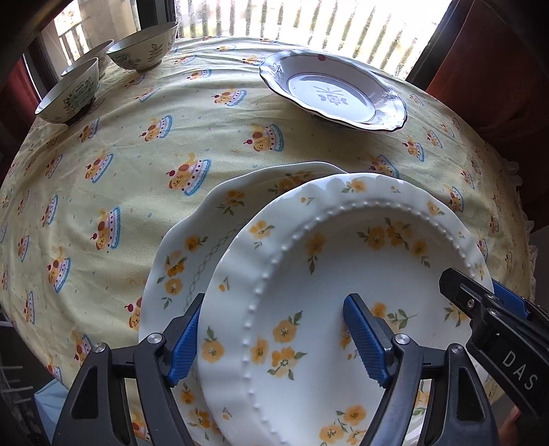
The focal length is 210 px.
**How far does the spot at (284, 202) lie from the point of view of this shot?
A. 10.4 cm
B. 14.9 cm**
A

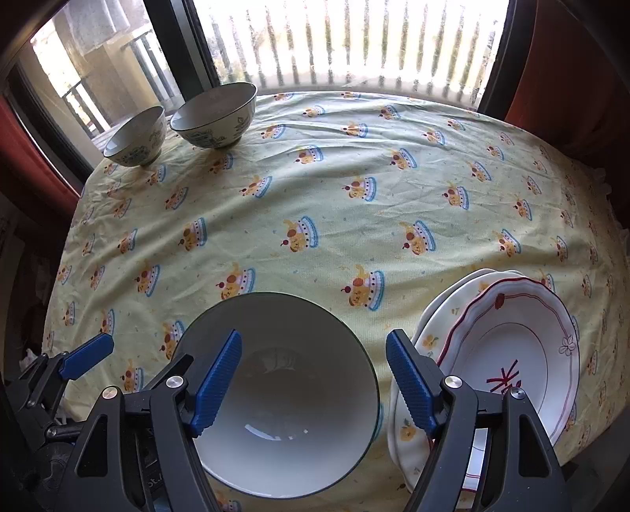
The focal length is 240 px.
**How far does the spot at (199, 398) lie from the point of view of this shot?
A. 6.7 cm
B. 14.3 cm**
A

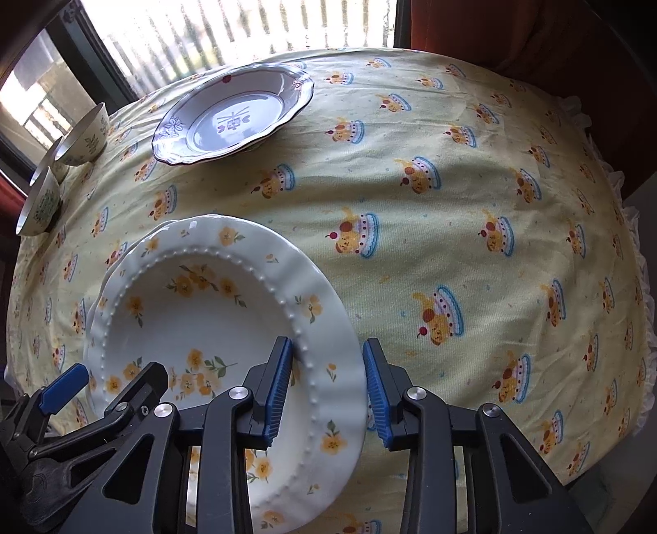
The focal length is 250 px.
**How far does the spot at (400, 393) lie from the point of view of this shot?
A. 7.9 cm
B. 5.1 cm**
A

